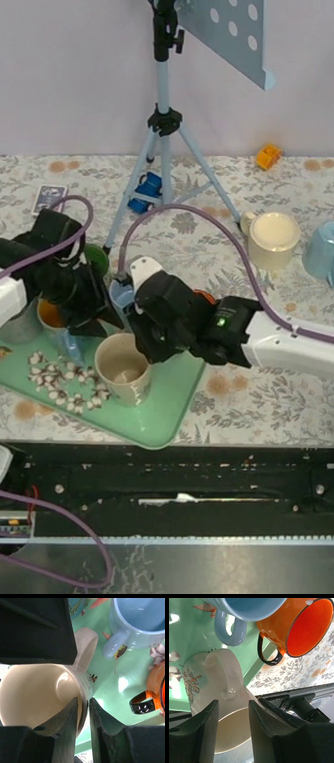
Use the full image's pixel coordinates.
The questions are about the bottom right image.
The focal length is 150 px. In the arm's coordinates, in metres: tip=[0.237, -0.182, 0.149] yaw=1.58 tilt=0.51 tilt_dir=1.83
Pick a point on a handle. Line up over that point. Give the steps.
Handle: pixel (227, 672)
Going straight down, the gripper lands at: (220, 680)
Error right in the image ≈ 0.007 m
Error up in the image ≈ 0.013 m
Image right, in the arm's axes = (cos(yaw), sin(yaw)) = (cos(1.58), sin(1.58)) = (-0.009, 1.000)
Image up, in the arm's axes = (-sin(yaw), cos(yaw)) = (-1.000, -0.009)
Move = error right × image right + error up × image up = 0.007 × (-0.009, 1.000) + 0.013 × (-1.000, -0.009) = (-0.013, 0.007) m
New position = tip + move = (0.237, -0.182) + (-0.013, 0.007) = (0.224, -0.175) m
Length of the move = √((-0.013)² + 0.007²) = 0.015 m
Lined up to begin with (within 0.02 m)? 0.015 < 0.02, so yes
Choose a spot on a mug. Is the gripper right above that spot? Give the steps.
Mug: pixel (203, 675)
Going straight down, the gripper lands at: (220, 680)
Error right in the image ≈ -0.011 m
Error up in the image ≈ -0.014 m (measured in the arm's xy plane; from this camera angle, the point appears above the landing spot)
Image right, in the arm's axes = (cos(yaw), sin(yaw)) = (cos(1.58), sin(1.58)) = (-0.009, 1.000)
Image up, in the arm's axes = (-sin(yaw), cos(yaw)) = (-1.000, -0.009)
Move = error right × image right + error up × image up = -0.011 × (-0.009, 1.000) + (-0.014) × (-1.000, -0.009) = (0.014, -0.011) m
New position = tip + move = (0.237, -0.182) + (0.014, -0.011) = (0.251, -0.193) m
Length of the move = √(0.014² + (-0.011)²) = 0.018 m
Lined up (within 0.02 m)? 0.018 < 0.02, so yes
